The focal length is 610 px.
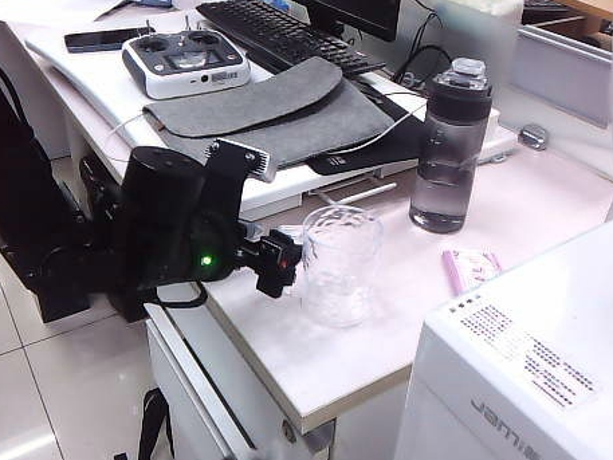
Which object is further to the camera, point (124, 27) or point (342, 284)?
point (124, 27)

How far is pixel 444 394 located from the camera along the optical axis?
340mm

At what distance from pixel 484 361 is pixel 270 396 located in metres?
0.347

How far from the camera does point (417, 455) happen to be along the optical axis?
1.249ft

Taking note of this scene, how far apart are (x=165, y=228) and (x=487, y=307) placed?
0.818ft

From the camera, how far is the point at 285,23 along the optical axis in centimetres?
113.6

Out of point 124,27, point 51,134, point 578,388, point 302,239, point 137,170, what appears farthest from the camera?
point 51,134

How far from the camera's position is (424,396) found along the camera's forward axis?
358mm

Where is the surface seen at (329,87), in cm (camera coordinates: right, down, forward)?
(3.2, -20.0, 85.5)

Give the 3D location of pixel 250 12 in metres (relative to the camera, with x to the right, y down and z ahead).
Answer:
(-0.110, -0.426, 1.188)

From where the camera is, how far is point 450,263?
70.0 centimetres

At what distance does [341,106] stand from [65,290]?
511 mm

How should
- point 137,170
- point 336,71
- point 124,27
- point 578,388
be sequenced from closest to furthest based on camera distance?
point 578,388 < point 137,170 < point 336,71 < point 124,27

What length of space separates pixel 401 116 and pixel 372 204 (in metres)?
0.137

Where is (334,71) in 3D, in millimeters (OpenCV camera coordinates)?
(41, -228, 875)

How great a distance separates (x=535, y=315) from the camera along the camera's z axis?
33.5 cm

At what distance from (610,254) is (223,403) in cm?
53.4

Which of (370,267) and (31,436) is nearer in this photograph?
(370,267)

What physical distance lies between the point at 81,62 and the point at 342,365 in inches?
29.12

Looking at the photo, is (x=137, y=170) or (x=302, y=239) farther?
(x=302, y=239)

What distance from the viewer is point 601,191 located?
0.858 metres

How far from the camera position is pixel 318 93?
0.857m

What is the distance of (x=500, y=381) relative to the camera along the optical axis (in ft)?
0.994
